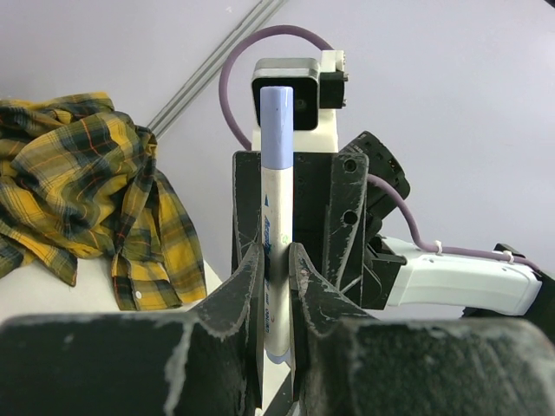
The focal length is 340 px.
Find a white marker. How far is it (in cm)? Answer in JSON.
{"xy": [276, 99], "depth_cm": 11.7}
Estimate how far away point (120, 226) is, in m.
0.540
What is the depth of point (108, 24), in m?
0.627
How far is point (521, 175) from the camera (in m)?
0.694
